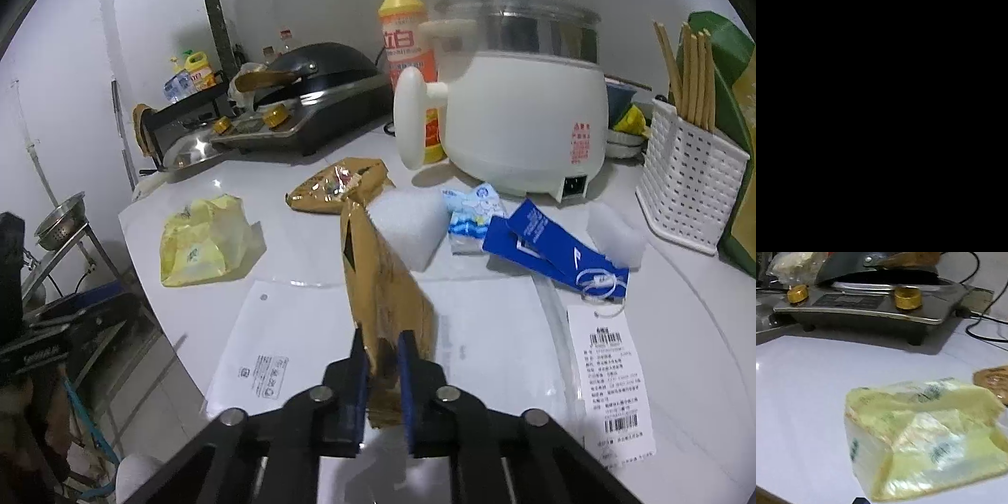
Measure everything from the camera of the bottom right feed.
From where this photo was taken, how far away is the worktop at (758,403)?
That's 277 mm.
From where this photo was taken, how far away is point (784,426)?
That's 238 mm.
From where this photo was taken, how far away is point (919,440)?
That's 174 mm.
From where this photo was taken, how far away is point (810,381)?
That's 315 mm.
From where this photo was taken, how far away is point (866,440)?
That's 170 mm.
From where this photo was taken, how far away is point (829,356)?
That's 380 mm.
